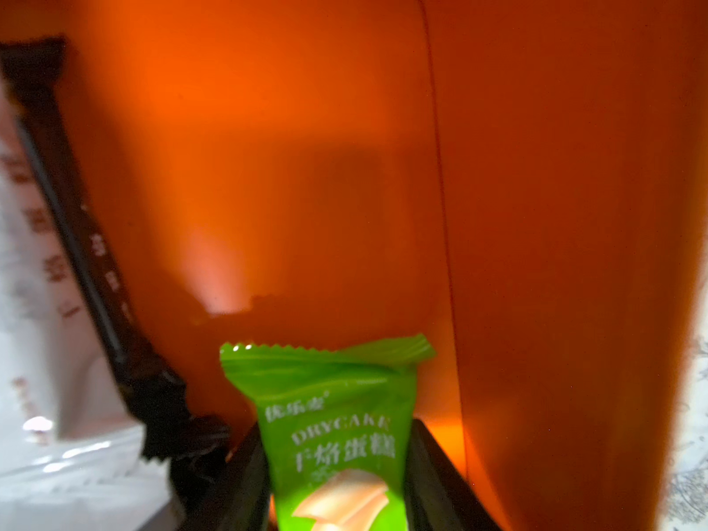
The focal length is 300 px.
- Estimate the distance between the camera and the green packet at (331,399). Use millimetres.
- About 72 mm.
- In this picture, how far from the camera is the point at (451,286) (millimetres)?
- About 89 mm.
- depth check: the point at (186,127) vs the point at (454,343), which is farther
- The point at (454,343).
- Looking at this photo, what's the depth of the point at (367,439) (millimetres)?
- About 77 mm.
